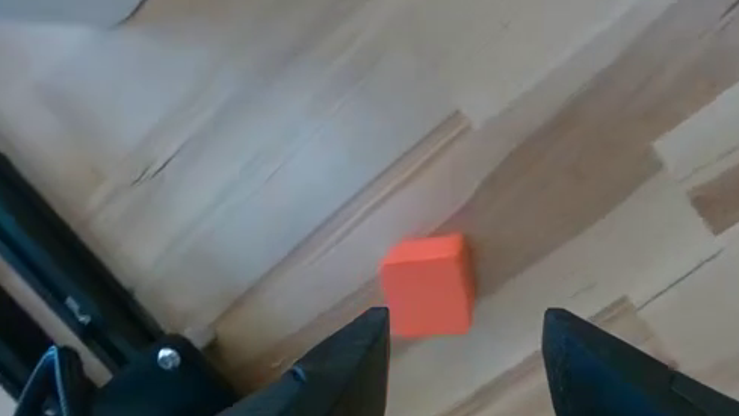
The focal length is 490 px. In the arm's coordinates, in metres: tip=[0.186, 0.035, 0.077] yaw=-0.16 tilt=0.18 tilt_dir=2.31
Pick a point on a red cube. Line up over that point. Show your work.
Red cube: pixel (426, 286)
Spot straight below the gripper: (488, 241)
Gap right in the picture ~ -0.021 m
Gap up in the picture ~ -0.010 m
Picture right, in the arm's axes = (cos(yaw), sin(yaw)) = (cos(-0.16), sin(-0.16)) = (0.987, -0.159)
Picture up, in the arm's axes = (-sin(yaw), cos(yaw)) = (0.159, 0.987)
Move = gap right * picture right + gap up * picture up = -0.021 * (0.987, -0.159) + (-0.010) * (0.159, 0.987) = (-0.022, -0.007) m
Goal = tip + move = (0.186, 0.035) + (-0.022, -0.007) = (0.164, 0.028) m
Length of the move = sqrt((-0.022)**2 + (-0.007)**2) = 0.023 m
Already lined up (within 0.02 m)? 0.023 >= 0.02, so no
